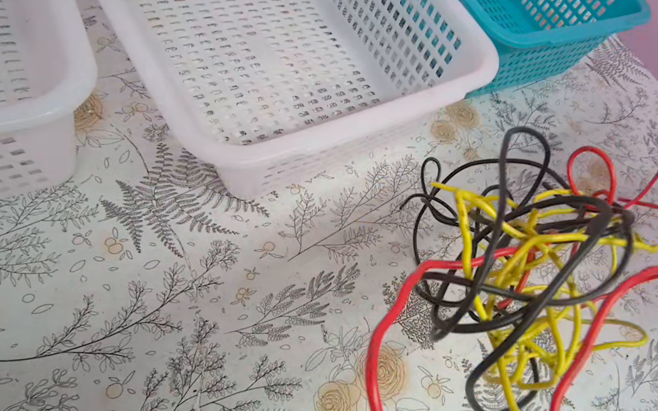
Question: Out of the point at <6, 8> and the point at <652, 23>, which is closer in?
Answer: point at <6, 8>

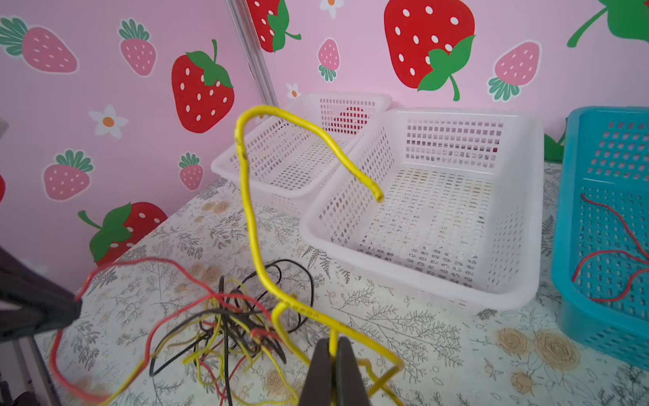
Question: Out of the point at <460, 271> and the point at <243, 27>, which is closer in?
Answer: point at <460, 271>

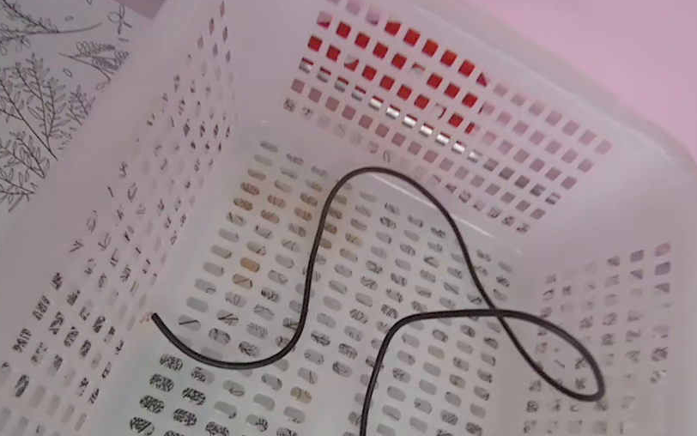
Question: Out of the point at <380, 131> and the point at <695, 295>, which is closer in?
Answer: point at <695, 295>

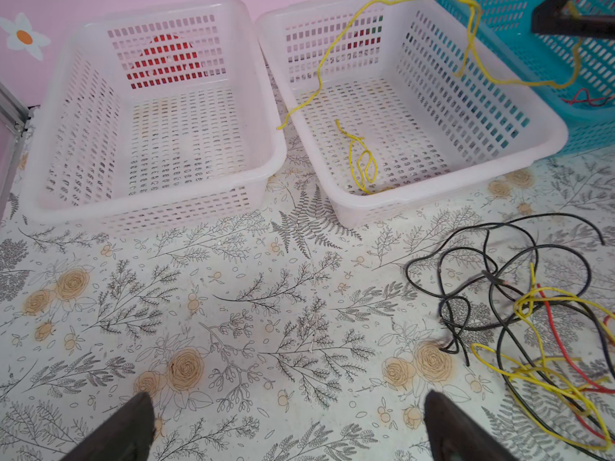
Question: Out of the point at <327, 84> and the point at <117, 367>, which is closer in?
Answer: point at <117, 367>

